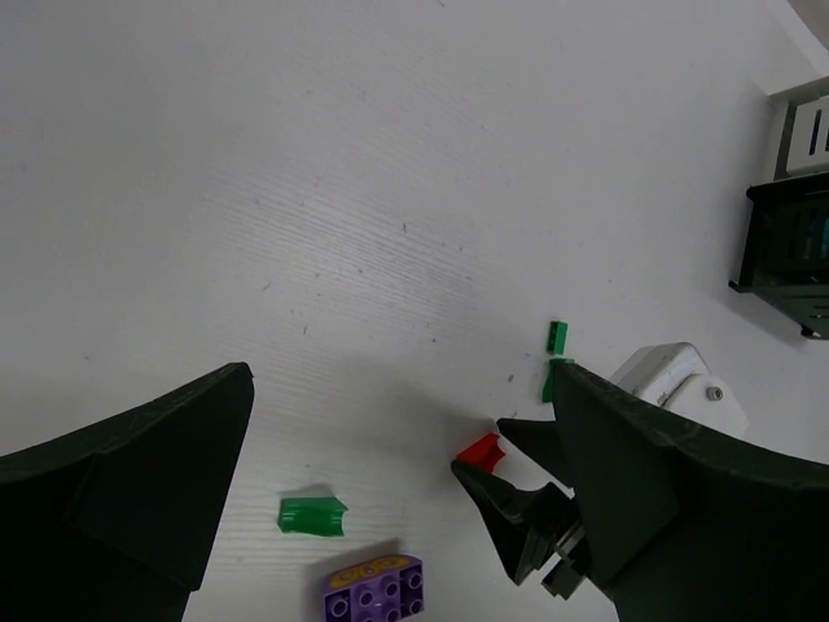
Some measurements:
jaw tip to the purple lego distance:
19.7 cm
